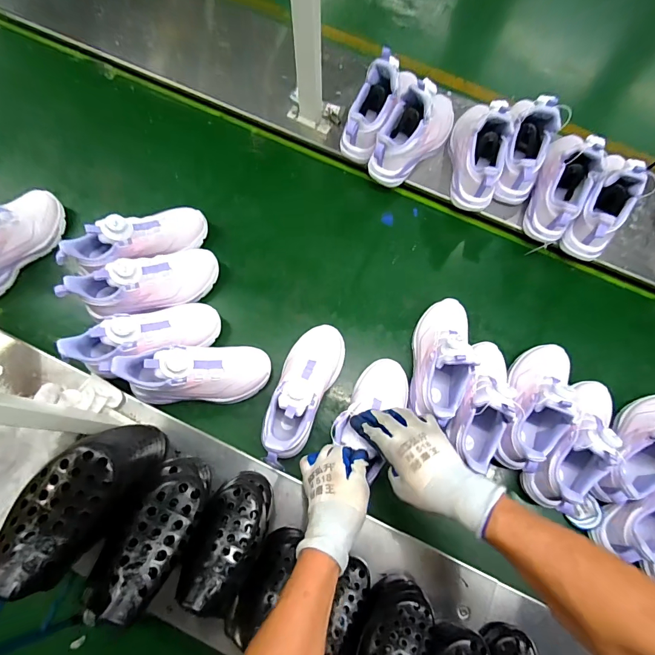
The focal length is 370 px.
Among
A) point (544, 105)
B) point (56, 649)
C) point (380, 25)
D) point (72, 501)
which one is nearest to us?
point (72, 501)

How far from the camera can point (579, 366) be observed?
0.660m

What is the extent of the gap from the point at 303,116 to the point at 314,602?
0.806 metres

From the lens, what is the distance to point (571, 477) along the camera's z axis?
55.2 cm

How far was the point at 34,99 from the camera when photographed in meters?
0.830

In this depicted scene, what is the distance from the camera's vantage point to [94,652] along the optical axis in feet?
3.932

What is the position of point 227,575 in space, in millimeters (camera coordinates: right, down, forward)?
(-109, 273, 396)

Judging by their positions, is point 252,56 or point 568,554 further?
point 252,56

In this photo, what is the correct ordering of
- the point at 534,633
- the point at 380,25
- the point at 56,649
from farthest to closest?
1. the point at 380,25
2. the point at 56,649
3. the point at 534,633

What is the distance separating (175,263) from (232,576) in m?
0.470

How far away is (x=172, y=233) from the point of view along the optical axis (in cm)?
66.4

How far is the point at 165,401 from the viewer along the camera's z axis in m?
0.598

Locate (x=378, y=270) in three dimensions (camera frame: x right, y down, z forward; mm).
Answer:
(96, -101, 696)

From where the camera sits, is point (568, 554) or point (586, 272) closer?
point (568, 554)

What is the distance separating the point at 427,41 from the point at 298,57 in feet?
6.062

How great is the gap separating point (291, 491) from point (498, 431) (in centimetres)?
31.9

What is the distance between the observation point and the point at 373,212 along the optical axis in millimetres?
742

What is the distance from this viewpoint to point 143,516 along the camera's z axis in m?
0.396

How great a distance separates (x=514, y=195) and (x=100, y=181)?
0.777 metres

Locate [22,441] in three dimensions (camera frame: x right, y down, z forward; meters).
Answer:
(-0.445, 0.169, 0.557)

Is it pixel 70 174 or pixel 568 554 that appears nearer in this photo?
pixel 568 554

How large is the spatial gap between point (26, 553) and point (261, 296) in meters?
0.462

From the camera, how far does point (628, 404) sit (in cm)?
61.3
